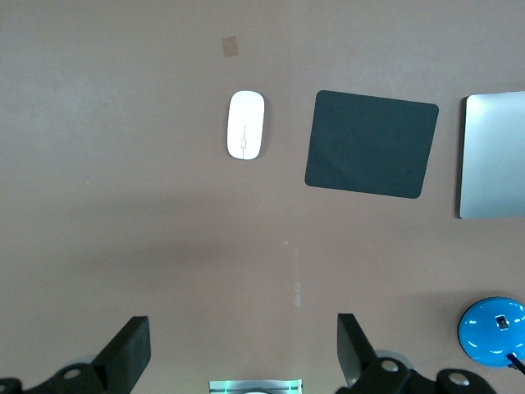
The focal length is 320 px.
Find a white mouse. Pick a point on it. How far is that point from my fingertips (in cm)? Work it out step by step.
Where the fingertips would meet: at (245, 320), depth ≈ 16.4 cm
White mouse: at (247, 104), depth ≈ 52.7 cm
Ahead = object depth - fingertip depth = 52.7 - 16.4 = 36.3 cm
Right of the fingertips ≈ -1.9 cm
Down from the fingertips ≈ -22.1 cm
Distance = √(ahead² + right² + down²) = √(36.3² + (-1.9)² + (-22.1)²) = 42.5 cm
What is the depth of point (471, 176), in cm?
54.9
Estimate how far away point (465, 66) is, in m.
0.518
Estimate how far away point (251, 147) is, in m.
0.537
